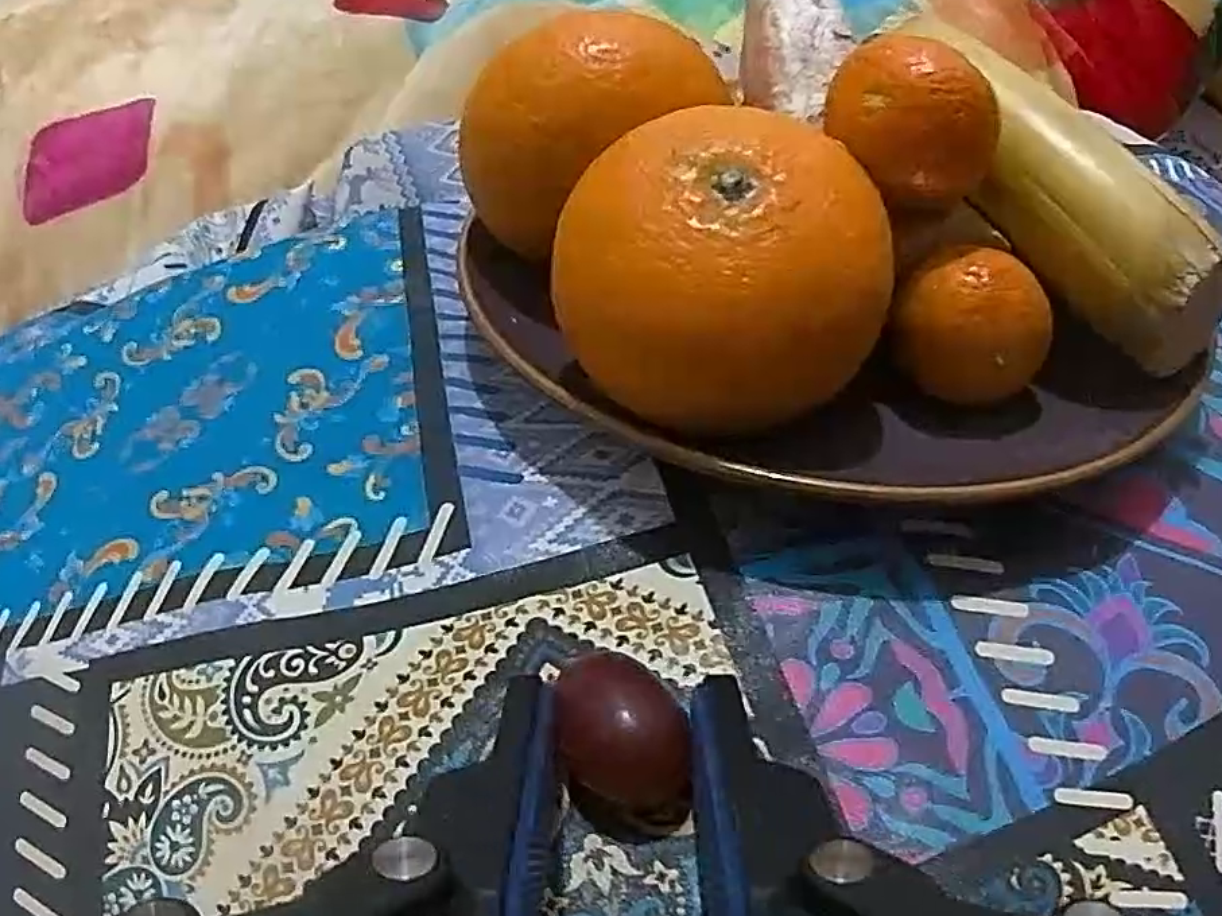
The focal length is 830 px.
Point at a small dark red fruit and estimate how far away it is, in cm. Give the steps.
Position in the image: (621, 728)
Endpoints: (621, 655), (621, 812)
Apparent span = 812 − 655 = 157 px
Physical span ≈ 2.3 cm
Distance from the camera = focal length × physical span / apparent span = 830 × 2.3 / 157 = 12.2 cm
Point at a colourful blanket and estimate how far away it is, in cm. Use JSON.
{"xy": [127, 94], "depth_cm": 40.3}
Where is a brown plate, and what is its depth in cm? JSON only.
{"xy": [1093, 411], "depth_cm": 15.5}
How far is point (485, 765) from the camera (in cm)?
9.7
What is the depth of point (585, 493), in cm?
16.3
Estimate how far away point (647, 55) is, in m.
0.161
